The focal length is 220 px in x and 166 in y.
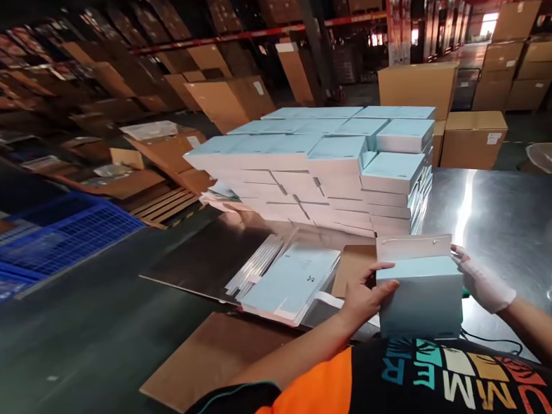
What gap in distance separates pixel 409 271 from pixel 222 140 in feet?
2.79

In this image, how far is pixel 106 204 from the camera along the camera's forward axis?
9.398 feet

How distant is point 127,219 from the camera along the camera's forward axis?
121.52 inches

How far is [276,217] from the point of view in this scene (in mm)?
1115

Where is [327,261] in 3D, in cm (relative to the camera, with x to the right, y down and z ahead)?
(17.1, 25.5, 77.5)

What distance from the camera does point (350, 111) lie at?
2.829 ft

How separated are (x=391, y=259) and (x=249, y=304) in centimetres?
59.1

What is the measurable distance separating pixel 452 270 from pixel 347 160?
40.3cm

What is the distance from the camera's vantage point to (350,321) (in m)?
0.32

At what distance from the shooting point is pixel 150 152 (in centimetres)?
278.9

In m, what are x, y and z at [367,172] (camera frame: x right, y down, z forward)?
(0.234, -0.127, 0.570)

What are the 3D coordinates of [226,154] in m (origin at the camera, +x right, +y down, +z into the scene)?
(-0.123, -0.204, 0.780)

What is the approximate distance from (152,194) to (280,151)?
10.733ft

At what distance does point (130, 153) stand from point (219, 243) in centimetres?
230.6

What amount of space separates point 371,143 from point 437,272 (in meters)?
0.54

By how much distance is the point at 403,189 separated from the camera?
19.88 inches

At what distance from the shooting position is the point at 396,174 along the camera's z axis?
0.51 m

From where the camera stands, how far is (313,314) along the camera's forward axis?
0.73 meters
